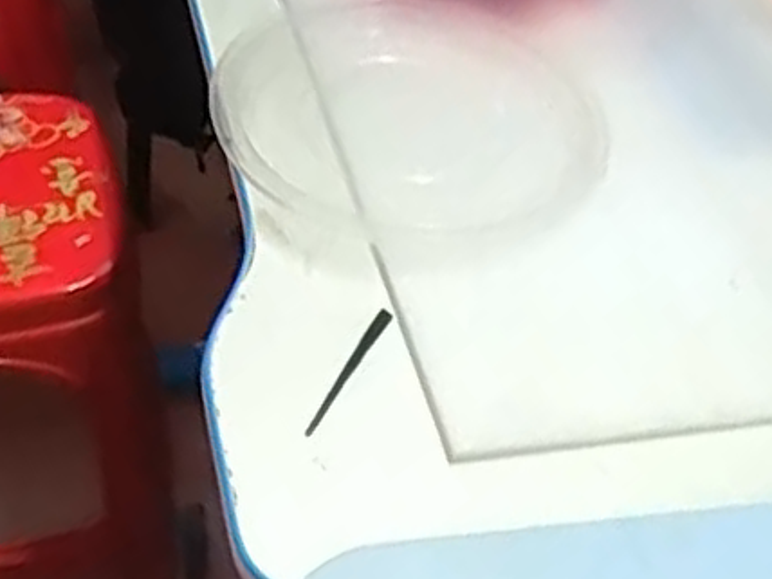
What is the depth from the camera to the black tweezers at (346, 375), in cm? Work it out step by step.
Edge pixels: (389, 310), (304, 433)
Actual size across the view ≈ 7.4 cm
Size in pixels = √((389 - 304)² + (433 - 310)²) = 150 px
Focal length ≈ 1140 px
Distance = focal length × actual size / size in pixels = 1140 × 7.4 / 150 = 56.2 cm
